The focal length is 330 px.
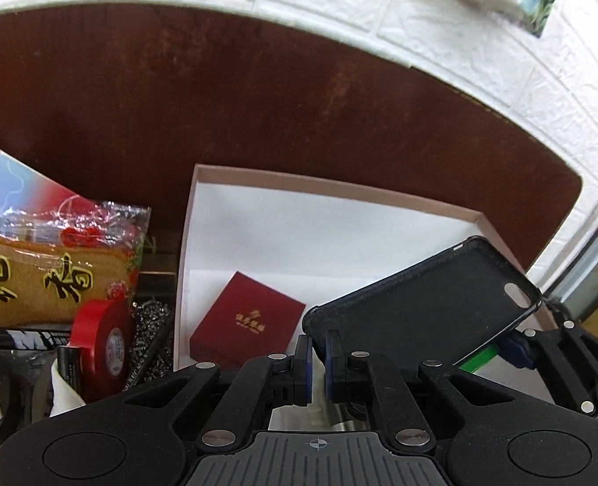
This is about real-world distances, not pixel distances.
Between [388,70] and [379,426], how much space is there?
0.25 m

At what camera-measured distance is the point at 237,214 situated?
0.907ft

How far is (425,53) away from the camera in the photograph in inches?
10.04

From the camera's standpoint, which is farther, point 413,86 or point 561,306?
point 561,306

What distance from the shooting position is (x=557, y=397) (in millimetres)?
112

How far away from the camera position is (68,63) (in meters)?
0.17

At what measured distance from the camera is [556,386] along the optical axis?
11.5cm

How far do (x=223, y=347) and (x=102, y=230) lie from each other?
12.6 cm

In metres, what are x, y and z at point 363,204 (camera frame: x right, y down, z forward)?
(0.059, -0.036, 0.299)

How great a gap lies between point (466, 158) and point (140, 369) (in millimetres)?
342

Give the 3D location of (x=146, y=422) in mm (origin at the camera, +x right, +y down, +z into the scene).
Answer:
(-35, 40, 61)

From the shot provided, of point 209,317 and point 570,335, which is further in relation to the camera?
point 209,317

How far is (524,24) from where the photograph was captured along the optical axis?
199mm

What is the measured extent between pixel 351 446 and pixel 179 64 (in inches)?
9.56

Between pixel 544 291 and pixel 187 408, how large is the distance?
32.11 inches

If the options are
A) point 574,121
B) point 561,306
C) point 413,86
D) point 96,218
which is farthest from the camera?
point 561,306

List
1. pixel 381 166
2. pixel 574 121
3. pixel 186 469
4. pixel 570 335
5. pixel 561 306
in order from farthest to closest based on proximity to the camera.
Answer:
1. pixel 561 306
2. pixel 574 121
3. pixel 381 166
4. pixel 570 335
5. pixel 186 469

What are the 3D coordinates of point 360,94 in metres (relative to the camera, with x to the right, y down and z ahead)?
(0.048, -0.119, 0.242)

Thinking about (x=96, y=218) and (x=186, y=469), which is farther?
(x=96, y=218)

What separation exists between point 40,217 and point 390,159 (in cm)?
29.0

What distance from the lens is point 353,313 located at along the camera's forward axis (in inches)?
6.45

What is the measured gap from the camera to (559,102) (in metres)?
0.31

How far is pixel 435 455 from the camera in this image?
0.172ft
